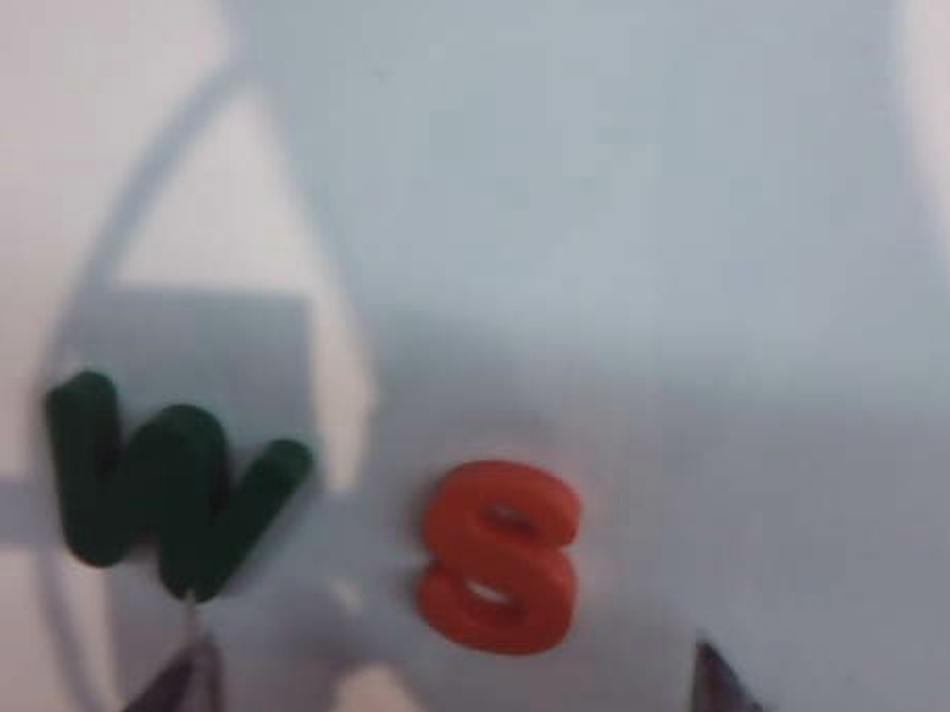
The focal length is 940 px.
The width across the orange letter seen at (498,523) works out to 0.7 in.
